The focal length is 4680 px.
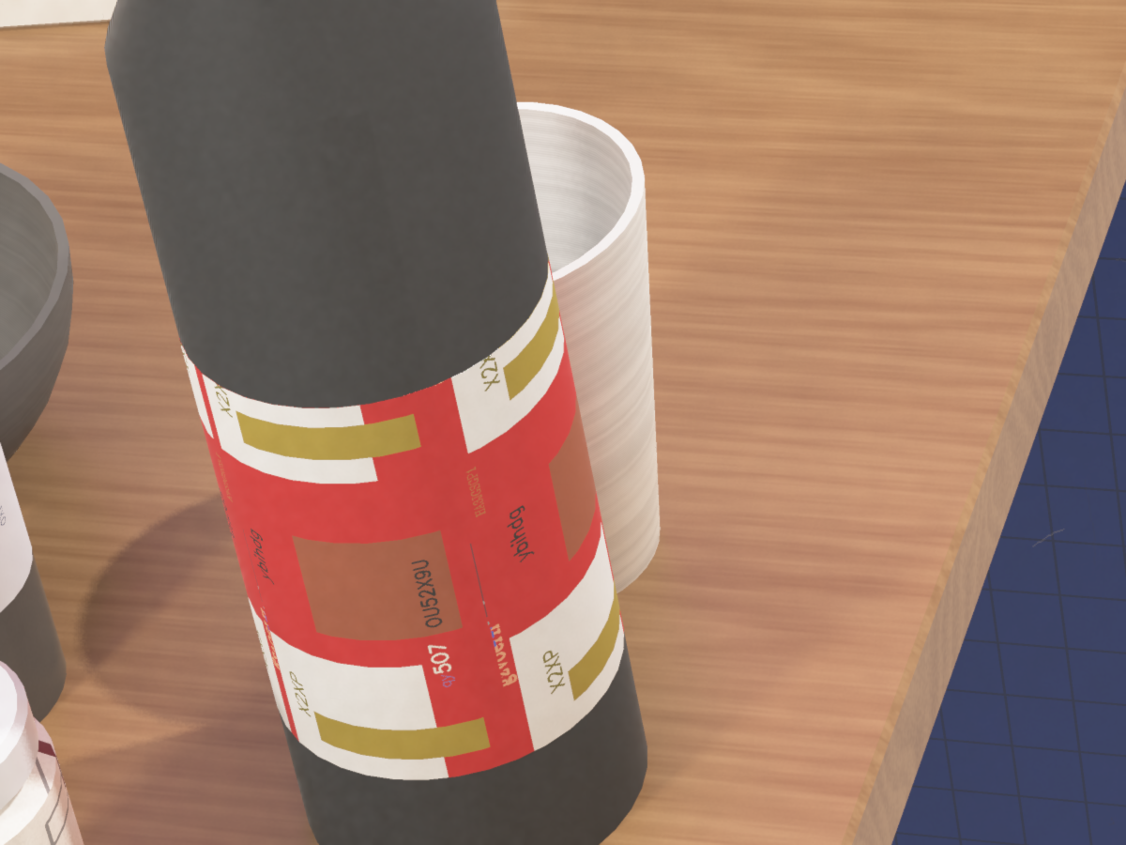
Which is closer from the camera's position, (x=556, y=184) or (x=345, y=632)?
(x=345, y=632)

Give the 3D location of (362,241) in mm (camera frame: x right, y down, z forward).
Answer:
(-44, -40, 1029)

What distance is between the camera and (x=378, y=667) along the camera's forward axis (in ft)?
3.628

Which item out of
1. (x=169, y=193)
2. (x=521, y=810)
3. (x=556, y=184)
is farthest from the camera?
(x=556, y=184)

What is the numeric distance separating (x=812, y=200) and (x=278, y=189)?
1.189 ft

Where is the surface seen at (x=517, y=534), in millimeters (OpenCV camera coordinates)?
(-11, 26, 1093)

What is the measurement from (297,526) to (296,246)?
0.084 meters

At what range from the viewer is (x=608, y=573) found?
113.8 cm

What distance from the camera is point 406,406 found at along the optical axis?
1.058 meters

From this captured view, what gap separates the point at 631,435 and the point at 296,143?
0.217 m

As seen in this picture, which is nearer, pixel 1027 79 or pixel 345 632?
pixel 345 632

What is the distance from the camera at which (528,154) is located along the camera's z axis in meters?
1.219

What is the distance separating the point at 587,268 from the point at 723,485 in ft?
0.405

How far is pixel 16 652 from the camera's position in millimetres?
1213

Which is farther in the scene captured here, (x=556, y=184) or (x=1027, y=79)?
(x=1027, y=79)

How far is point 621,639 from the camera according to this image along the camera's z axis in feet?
3.775

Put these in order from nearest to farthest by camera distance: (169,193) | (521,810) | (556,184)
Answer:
(169,193)
(521,810)
(556,184)

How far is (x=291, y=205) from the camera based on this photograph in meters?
1.022

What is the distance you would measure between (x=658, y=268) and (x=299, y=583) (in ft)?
0.895

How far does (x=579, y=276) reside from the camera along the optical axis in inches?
45.49

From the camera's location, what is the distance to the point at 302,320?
1042mm

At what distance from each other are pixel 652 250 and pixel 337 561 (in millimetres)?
286

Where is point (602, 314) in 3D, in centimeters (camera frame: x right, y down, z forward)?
(1.0, -2.7, 117.0)
